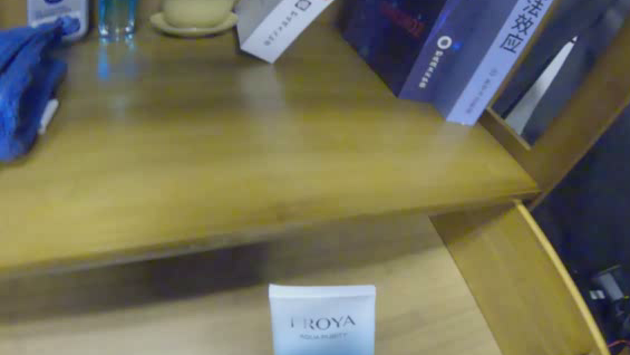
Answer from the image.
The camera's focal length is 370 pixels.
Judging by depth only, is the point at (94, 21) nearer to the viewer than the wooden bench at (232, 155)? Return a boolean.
false
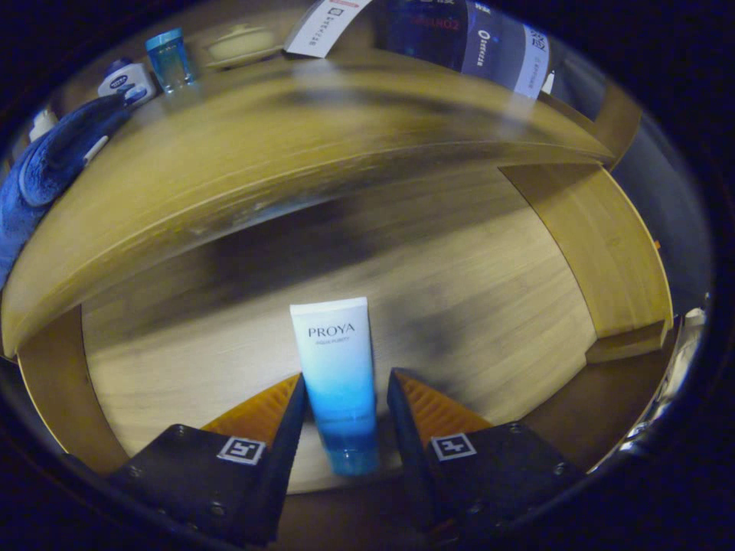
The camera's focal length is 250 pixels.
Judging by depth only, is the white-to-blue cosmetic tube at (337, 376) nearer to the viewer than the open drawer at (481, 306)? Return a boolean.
true
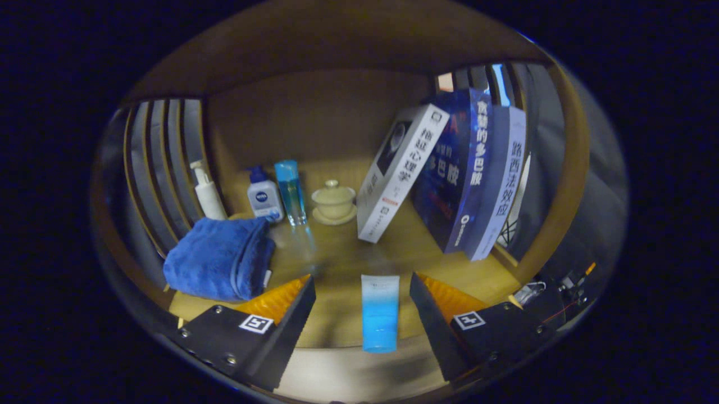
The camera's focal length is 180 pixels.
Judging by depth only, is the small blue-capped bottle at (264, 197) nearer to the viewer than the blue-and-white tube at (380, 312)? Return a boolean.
false
